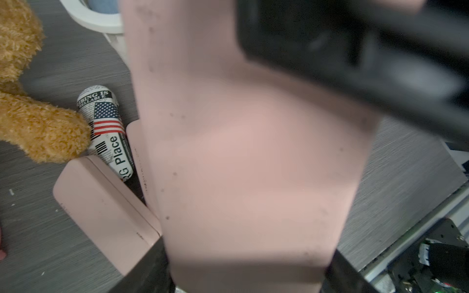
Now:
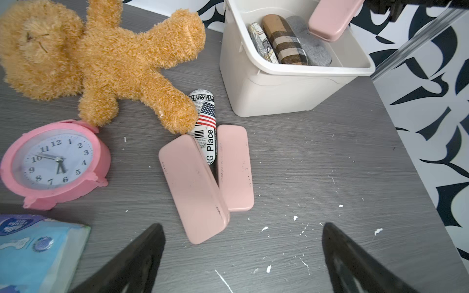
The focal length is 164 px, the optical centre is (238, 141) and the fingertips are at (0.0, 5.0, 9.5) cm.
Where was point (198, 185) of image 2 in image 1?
[109, 215]
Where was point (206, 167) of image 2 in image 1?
[112, 189]
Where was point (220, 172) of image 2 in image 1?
[142, 184]
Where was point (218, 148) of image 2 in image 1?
[133, 154]
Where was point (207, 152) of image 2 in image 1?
[118, 166]
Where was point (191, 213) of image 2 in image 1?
[113, 248]
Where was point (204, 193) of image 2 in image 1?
[118, 221]
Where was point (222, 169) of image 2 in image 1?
[144, 178]
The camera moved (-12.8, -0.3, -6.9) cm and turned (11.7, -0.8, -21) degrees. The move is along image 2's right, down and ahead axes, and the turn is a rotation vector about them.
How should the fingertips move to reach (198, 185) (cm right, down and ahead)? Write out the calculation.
Same point in image 1: (109, 215)
Lens distortion: small
Corrected for the turn = (109, 215) rotated by (-11.7, 0.8, 21) degrees = (76, 200)
Shift in x = 76 - 198 = -122 px
Pixels from centre = 76 - 238 = -162 px
Depth = (focal length * move right - pixels from centre * move ahead) / shift = (164 * (-12.8) - (-162) * (-6.9)) / (-122) = (-2099.2 - 1117.8) / (-122) = -3217 / (-122) = 26.4 cm
Right of the camera: about -6.5 cm
Down from the camera: about 6.8 cm
From the fingertips = (right, down, depth) - fingertips = (-6.5, 6.8, 26.4) - (0.0, 5.0, 9.5) = (-6.5, 1.8, 16.9) cm
If I closed now, would that point be between the fingertips? no
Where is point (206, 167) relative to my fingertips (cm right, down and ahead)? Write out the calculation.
Same point in image 1: (112, 189)
Lens distortion: small
Corrected for the turn = (112, 189) rotated by (-11.7, 0.8, 21) degrees = (94, 174)
Shift in x = 94 - 206 = -112 px
Pixels from centre = 94 - 238 = -144 px
Depth = (focal length * move right - pixels from centre * move ahead) / shift = (164 * (-12.8) - (-144) * (-6.9)) / (-112) = (-2099.2 - 993.6) / (-112) = -3092.8 / (-112) = 27.6 cm
Right of the camera: about -5.4 cm
Down from the camera: about 4.2 cm
From the fingertips = (right, down, depth) - fingertips = (-5.4, 4.2, 27.6) - (0.0, 5.0, 9.5) = (-5.4, -0.8, 18.1) cm
If I closed now, would that point be between the fingertips? no
